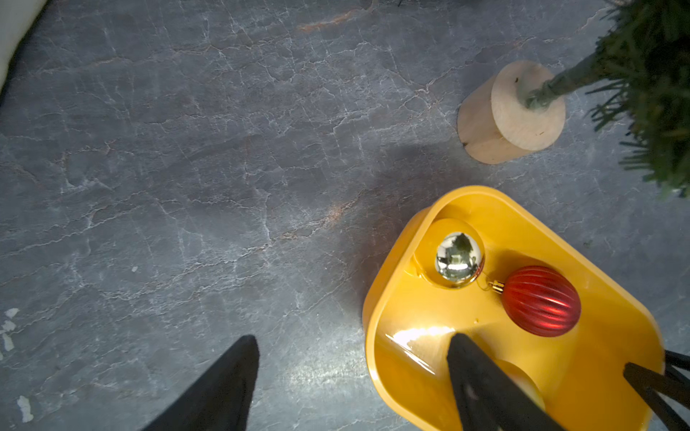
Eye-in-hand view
If you faced the camera, which of your ears, left or right, would be farther from the red ribbed ornament?
right
Suppose the lens faces south horizontally: is the red ribbed ornament more to the east or west of the image centre?
west
